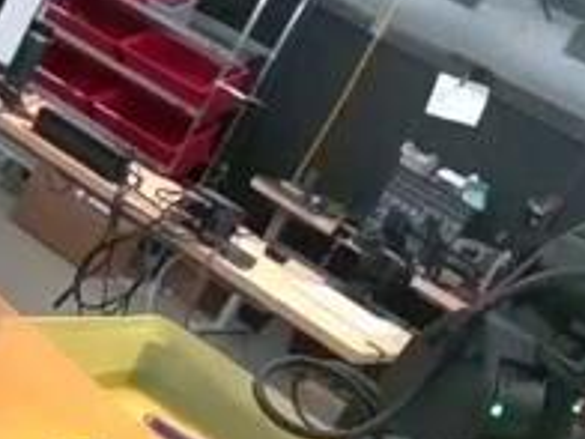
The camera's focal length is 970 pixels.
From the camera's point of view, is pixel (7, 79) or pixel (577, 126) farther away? My answer is pixel (577, 126).
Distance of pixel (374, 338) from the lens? Estimated at 2.25 metres.
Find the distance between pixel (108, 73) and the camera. Depth: 5.38 metres.
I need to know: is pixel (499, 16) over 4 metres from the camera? yes
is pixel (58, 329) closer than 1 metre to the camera yes
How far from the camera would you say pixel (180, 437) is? Roughly 0.75 metres from the viewpoint.
